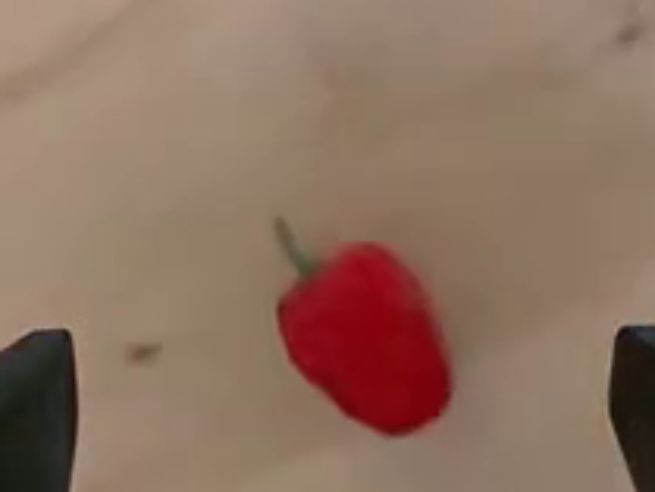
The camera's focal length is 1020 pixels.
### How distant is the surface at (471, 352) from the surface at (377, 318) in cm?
2.8cm.

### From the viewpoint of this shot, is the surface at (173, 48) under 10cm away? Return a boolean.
False

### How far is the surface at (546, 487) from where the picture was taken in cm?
20.6cm.

